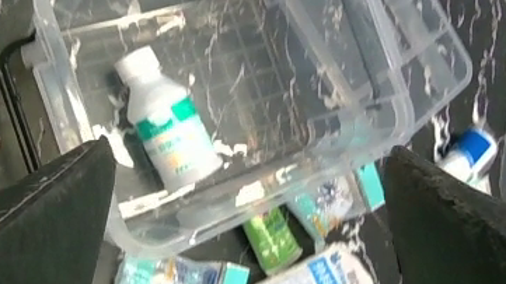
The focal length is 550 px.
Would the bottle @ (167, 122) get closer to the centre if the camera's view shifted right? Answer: No.
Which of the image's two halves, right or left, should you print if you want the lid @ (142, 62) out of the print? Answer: Right.
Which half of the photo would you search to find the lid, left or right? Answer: Left.
